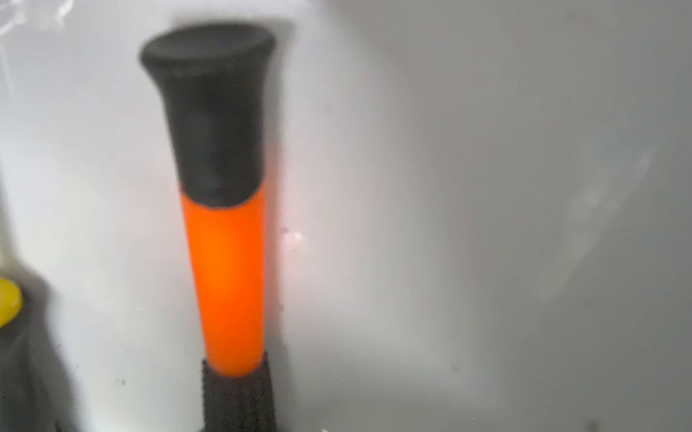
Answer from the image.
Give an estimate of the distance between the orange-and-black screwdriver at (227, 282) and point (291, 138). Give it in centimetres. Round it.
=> Roughly 2 centimetres in a straight line.
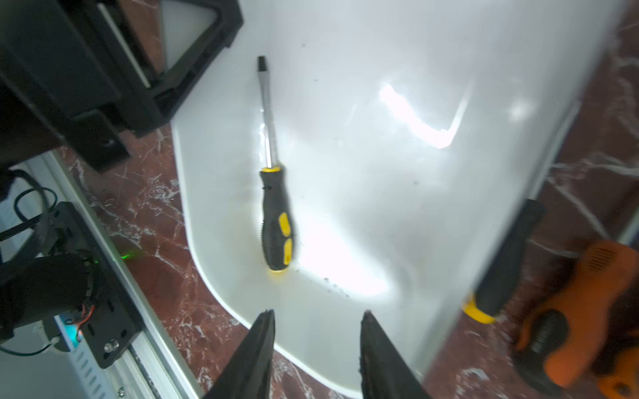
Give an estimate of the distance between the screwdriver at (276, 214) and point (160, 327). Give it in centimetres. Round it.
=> Roughly 21 centimetres in a straight line.
